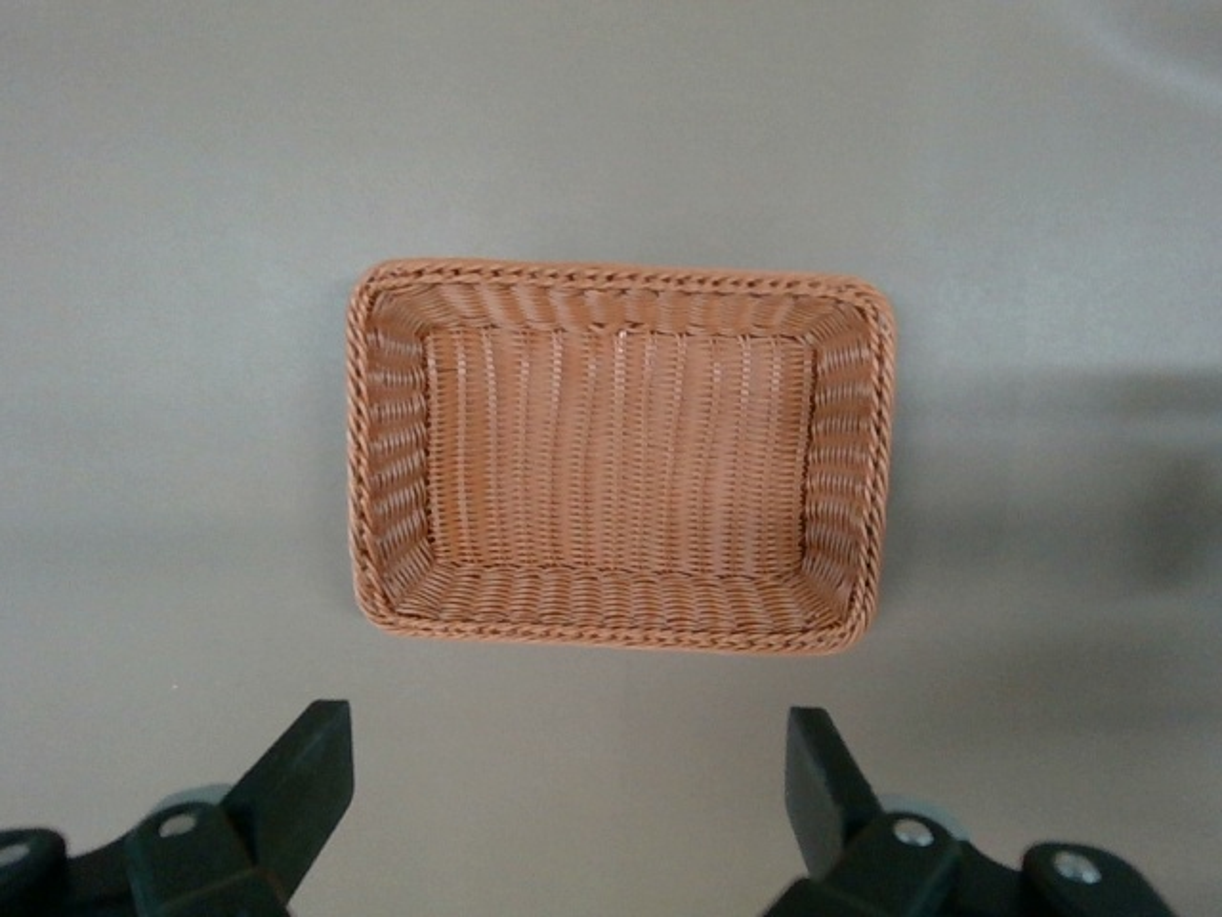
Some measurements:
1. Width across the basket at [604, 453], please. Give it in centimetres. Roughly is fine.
34 centimetres
